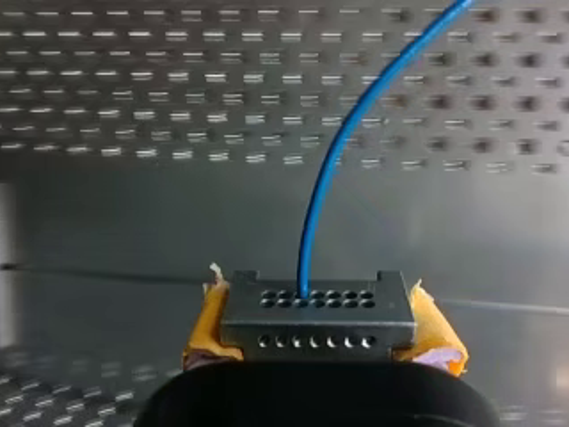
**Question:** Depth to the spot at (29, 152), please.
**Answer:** Roughly 12.0 inches.

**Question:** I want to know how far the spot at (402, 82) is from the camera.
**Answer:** Close to 10.2 inches.

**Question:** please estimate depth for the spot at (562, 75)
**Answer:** Depth: 9.6 inches.

